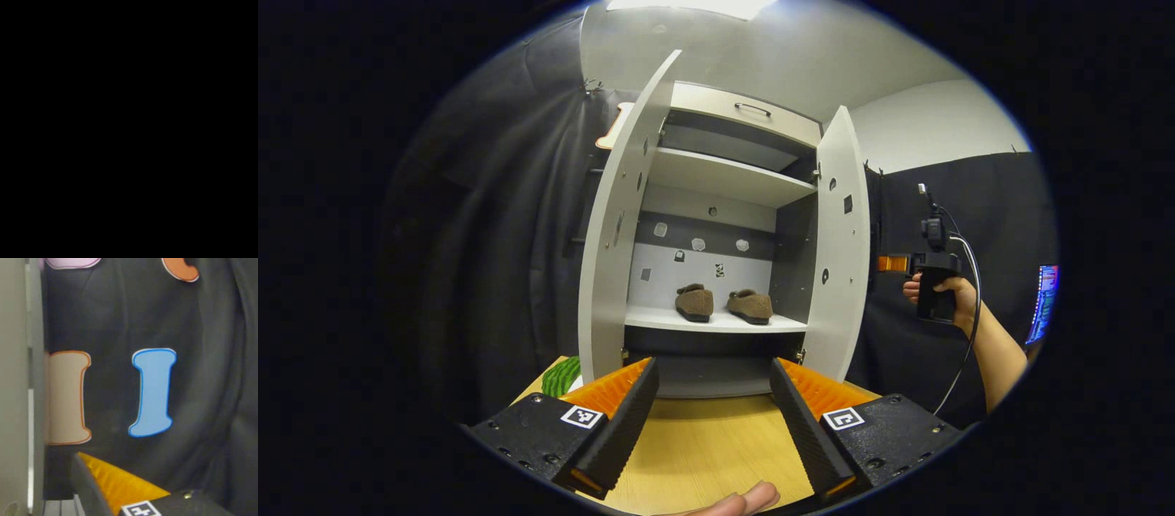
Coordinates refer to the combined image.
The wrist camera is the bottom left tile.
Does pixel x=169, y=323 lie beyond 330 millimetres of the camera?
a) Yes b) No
a
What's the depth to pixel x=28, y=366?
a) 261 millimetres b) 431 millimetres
a
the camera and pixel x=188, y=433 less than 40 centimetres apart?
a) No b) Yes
a
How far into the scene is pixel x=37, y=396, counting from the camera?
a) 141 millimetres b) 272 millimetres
b
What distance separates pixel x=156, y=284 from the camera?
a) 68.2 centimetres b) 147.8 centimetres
a
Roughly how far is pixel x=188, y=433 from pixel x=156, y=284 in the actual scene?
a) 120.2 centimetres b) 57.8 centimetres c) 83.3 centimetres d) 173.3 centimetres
b
